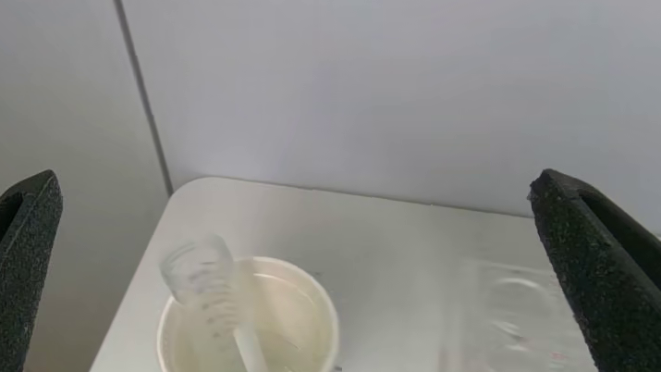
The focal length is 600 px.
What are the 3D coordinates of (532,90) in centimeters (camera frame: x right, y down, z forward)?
(10.9, -5.2, 34.9)

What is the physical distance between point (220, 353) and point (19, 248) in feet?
0.63

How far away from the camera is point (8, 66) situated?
416 mm

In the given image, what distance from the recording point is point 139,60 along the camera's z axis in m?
0.38

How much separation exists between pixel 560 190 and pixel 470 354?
0.838 feet

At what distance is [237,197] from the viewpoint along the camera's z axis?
438 millimetres

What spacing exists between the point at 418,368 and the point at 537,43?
188 mm

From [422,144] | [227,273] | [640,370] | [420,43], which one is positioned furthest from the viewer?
[422,144]

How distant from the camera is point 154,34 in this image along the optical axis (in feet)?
1.19

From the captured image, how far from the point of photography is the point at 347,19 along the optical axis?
33.4 centimetres

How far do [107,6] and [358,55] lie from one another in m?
0.15

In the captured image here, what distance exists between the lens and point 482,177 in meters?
0.41

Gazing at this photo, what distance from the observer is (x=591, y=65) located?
33.2 cm

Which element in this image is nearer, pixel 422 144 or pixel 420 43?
pixel 420 43

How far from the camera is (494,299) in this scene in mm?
376

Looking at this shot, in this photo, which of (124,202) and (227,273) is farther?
(124,202)

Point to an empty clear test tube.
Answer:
(209, 303)

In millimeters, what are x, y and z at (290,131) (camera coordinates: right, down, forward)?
(-28, -36, 404)
